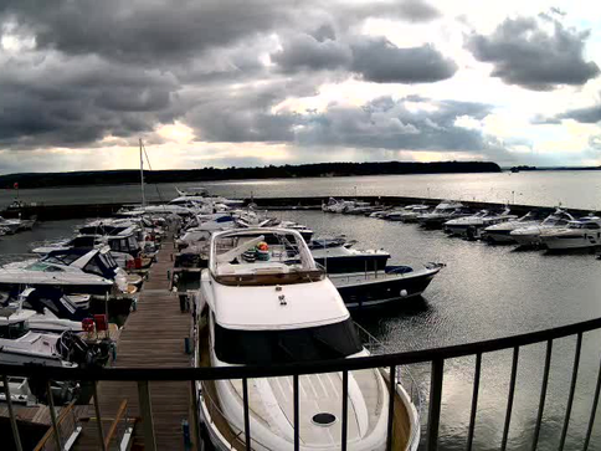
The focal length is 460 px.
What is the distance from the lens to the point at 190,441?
27.0ft

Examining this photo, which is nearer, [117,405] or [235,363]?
[235,363]

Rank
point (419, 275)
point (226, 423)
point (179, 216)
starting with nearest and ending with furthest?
point (226, 423) → point (419, 275) → point (179, 216)

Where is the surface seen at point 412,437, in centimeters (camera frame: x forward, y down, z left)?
(679, 307, -161)

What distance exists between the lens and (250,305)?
8216mm

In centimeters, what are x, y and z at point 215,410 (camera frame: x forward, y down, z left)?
(719, 291, 134)

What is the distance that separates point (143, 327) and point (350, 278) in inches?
399

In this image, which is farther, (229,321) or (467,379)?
(467,379)

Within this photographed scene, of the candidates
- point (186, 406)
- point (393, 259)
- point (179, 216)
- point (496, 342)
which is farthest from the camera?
point (179, 216)

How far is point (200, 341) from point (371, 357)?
9.54 metres

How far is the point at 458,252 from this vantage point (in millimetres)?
36287

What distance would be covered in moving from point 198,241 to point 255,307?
2398 cm

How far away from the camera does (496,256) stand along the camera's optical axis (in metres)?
34.6

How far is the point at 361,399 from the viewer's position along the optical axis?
701cm

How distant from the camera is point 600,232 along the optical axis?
119 feet

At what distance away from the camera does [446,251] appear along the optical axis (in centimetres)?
3693

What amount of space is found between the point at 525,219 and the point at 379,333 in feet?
108

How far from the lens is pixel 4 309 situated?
1470 centimetres

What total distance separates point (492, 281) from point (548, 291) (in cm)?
292

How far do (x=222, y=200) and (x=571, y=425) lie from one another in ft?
166

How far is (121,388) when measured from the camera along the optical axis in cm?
1053

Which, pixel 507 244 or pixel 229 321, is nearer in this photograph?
pixel 229 321

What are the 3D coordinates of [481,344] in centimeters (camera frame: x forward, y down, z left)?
(217, 55, -82)
